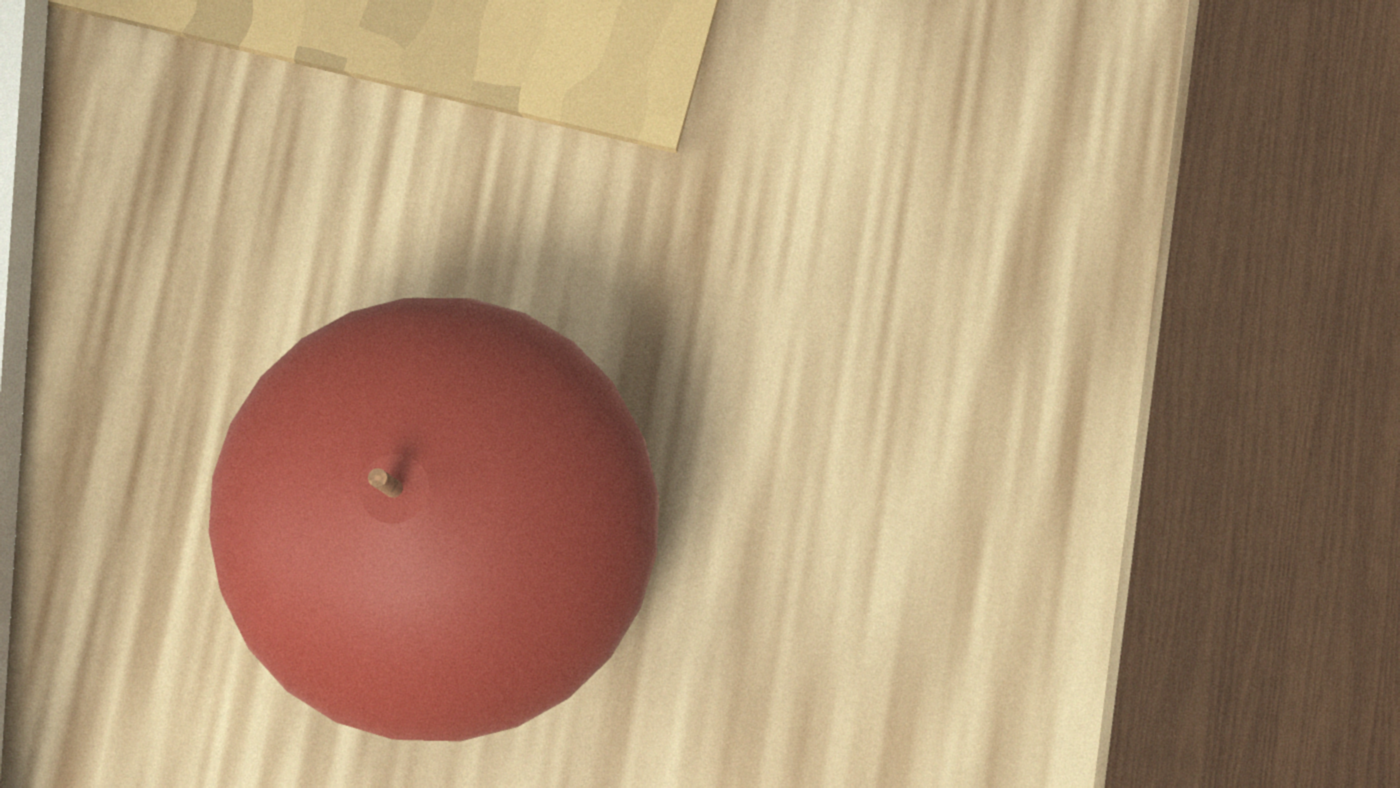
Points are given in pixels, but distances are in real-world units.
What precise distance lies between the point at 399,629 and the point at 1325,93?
1.16 metres

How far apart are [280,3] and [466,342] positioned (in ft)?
0.33

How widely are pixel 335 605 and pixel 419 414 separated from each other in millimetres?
29

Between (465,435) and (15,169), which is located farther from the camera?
(15,169)

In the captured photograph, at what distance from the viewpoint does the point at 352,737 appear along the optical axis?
0.32m

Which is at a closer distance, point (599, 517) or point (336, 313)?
point (599, 517)

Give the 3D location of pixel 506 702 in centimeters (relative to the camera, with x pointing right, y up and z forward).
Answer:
(-2.8, -4.4, 28.0)

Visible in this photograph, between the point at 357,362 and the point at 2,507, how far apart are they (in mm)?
87

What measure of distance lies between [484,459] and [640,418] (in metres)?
0.07

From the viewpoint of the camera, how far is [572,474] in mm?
275

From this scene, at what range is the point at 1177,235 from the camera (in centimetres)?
129.5

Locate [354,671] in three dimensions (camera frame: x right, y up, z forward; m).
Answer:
(-0.048, -0.039, 0.274)

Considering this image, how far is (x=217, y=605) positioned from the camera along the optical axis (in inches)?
12.99

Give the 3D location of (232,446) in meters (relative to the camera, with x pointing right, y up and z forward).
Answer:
(-0.068, -0.008, 0.283)

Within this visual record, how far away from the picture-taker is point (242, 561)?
27.7cm

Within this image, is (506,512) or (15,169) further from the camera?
(15,169)

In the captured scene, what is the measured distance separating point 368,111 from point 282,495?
3.81 inches

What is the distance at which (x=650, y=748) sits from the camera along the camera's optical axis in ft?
1.05

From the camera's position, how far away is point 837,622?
323 mm

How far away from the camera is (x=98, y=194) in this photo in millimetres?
345

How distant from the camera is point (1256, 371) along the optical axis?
1.27m
